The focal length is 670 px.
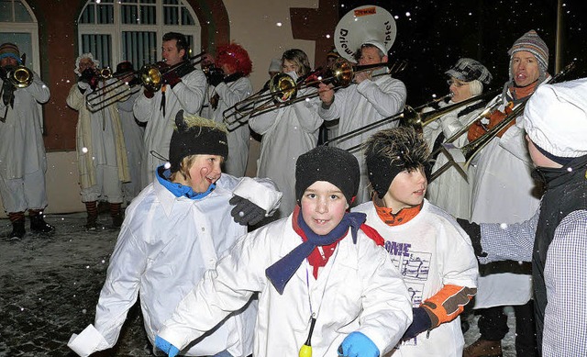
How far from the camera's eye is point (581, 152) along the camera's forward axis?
2191 mm

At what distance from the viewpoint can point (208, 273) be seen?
2740 mm

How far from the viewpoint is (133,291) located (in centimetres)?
324

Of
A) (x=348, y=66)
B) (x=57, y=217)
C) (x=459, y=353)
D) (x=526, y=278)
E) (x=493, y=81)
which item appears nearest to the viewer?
(x=459, y=353)

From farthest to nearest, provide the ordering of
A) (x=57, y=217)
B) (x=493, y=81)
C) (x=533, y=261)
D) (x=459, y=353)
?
1. (x=57, y=217)
2. (x=493, y=81)
3. (x=459, y=353)
4. (x=533, y=261)

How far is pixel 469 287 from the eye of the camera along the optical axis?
2.77 meters

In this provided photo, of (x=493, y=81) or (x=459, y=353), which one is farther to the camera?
(x=493, y=81)

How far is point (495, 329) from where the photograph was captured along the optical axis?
4469mm

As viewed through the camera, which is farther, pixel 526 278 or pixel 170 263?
pixel 526 278

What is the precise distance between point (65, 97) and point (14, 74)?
1.40m

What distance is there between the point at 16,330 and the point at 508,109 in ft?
12.7

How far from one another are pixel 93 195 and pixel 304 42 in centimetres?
391

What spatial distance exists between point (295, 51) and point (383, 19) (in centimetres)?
151

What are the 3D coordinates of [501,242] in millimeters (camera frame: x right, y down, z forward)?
(870, 269, 2818)

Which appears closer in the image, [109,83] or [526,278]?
[526,278]

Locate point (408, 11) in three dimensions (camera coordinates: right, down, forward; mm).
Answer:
(1529, -2218, 8945)

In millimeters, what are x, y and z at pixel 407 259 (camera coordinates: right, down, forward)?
(490, 346, 2889)

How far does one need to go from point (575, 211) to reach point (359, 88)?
362cm

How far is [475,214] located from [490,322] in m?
0.73

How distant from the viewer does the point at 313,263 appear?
254 centimetres

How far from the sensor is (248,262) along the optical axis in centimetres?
262

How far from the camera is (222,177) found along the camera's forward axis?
3.62m

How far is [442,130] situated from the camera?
525 centimetres
